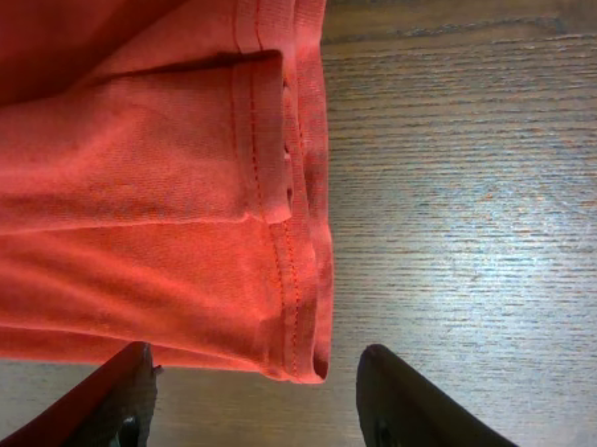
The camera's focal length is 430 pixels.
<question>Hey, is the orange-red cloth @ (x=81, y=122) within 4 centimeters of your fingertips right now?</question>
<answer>no</answer>
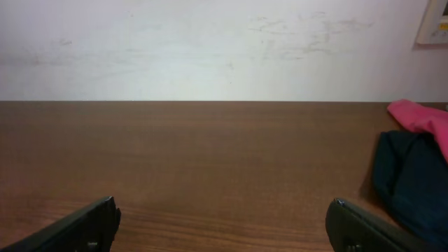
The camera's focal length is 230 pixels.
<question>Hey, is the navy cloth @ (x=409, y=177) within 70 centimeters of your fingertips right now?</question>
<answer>yes</answer>
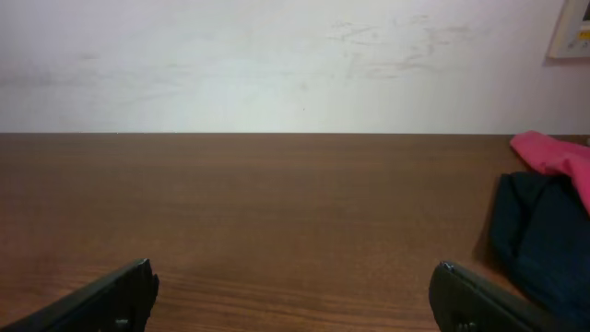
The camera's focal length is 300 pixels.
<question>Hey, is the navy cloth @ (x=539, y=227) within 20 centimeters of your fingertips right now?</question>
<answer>no</answer>
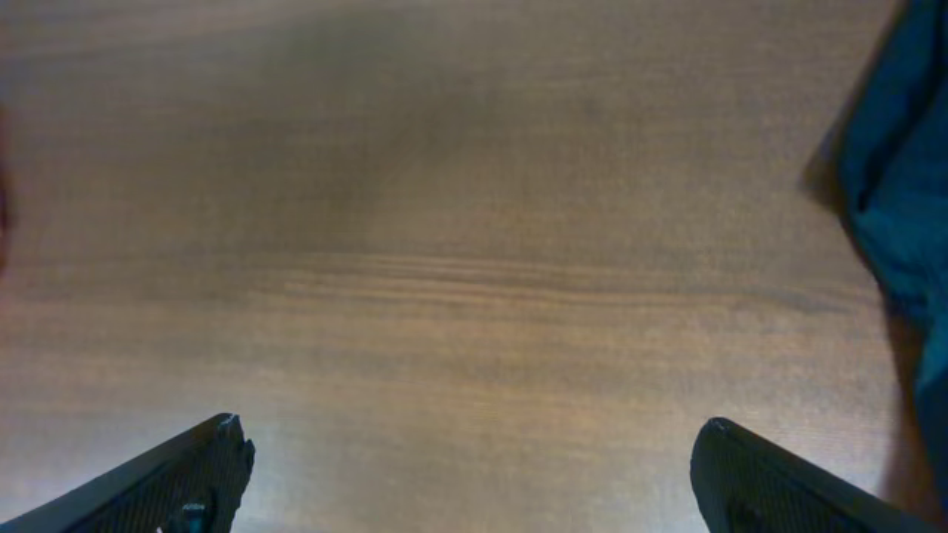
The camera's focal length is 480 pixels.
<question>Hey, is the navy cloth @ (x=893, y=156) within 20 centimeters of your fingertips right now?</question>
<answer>no</answer>
